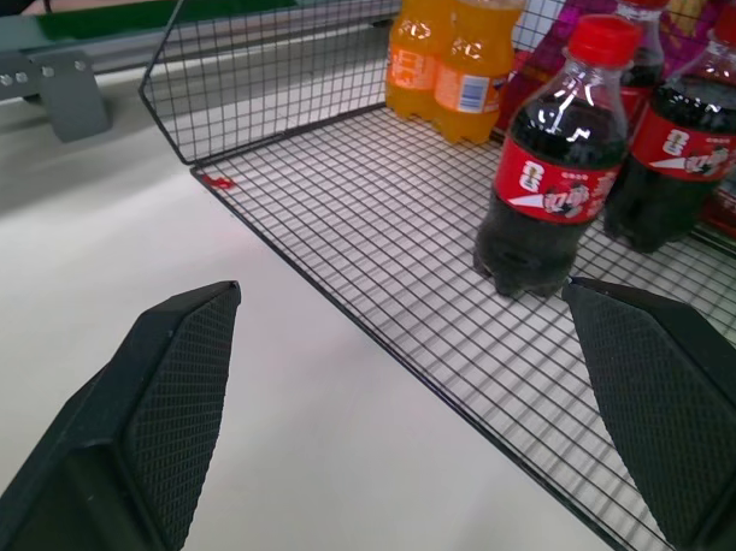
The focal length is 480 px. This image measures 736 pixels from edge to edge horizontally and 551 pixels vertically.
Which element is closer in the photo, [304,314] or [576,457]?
[576,457]

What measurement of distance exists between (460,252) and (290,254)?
0.386 feet

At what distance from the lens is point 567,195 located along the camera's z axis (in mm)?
245

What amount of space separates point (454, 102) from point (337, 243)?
0.591ft

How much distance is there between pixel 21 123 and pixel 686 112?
51.0cm

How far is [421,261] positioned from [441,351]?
7.5 centimetres

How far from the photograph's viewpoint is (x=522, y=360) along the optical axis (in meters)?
0.270

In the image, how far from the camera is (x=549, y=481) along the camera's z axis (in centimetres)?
22.0

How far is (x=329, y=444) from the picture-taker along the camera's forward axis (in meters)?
0.221

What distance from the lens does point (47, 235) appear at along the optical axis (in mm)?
305

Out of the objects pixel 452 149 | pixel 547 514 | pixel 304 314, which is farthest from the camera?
pixel 452 149

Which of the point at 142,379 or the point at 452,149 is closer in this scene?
the point at 142,379

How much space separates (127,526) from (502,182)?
0.800 feet

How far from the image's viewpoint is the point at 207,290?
8.9cm

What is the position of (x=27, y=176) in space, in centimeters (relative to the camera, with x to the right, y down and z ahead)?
(-25.9, -7.6, 35.0)

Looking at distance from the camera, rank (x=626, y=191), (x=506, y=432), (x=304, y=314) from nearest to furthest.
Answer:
(x=506, y=432) < (x=304, y=314) < (x=626, y=191)

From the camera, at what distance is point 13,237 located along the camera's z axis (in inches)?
11.85

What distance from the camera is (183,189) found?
35.6cm

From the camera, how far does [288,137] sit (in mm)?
428

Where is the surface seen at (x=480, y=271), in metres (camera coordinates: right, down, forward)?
(0.075, -0.003, 0.320)

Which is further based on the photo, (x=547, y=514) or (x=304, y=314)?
(x=304, y=314)

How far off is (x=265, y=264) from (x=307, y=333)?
0.210 feet

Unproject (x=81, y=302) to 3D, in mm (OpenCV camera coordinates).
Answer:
(-165, 16, 267)
